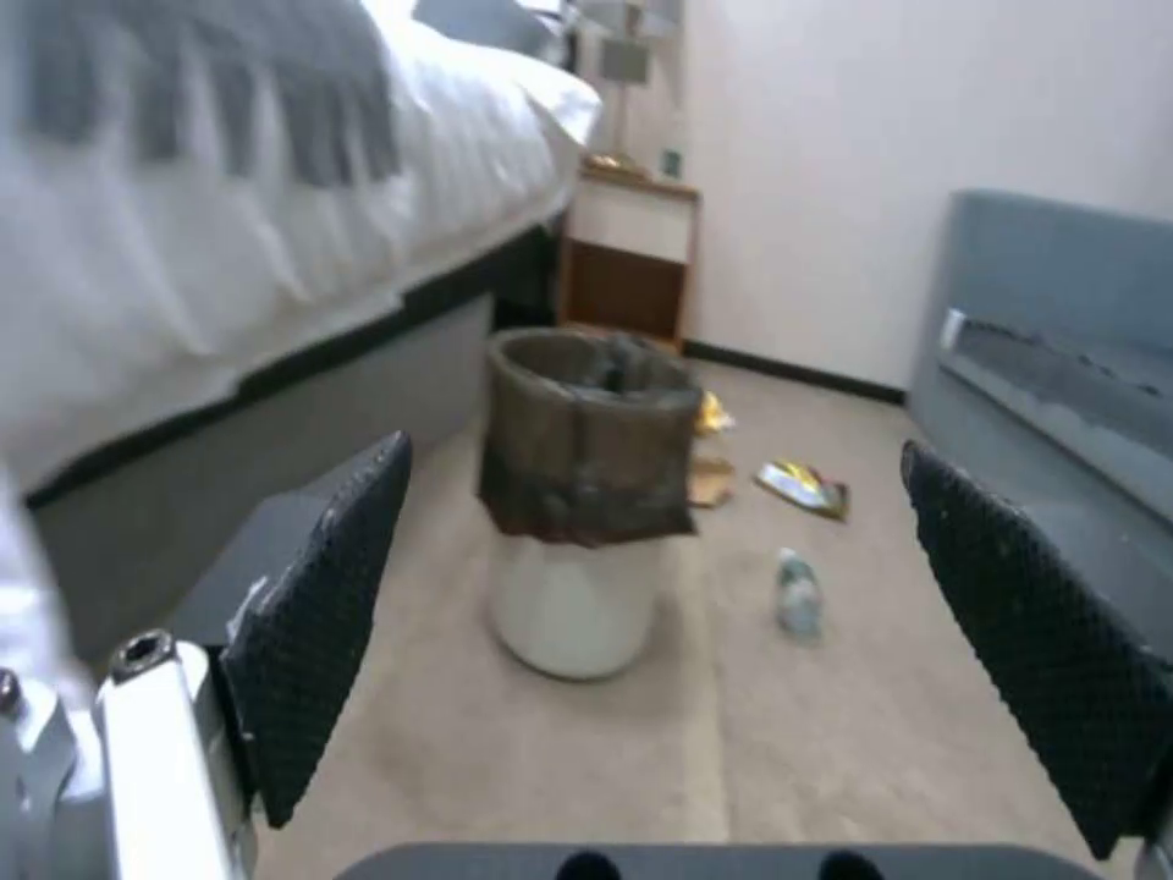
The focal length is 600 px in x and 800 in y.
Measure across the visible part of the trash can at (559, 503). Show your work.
Real size: about 21.9 cm
Edges: (481, 499), (689, 511)
Size in the image = sqrt((689 - 481)^2 + (511 - 499)^2) = 208 px
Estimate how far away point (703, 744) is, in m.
0.608
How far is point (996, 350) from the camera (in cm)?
137.0
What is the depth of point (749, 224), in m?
1.887
